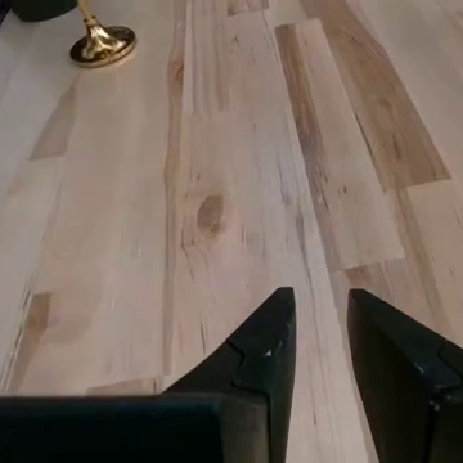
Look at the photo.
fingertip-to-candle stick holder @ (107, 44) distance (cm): 41.4
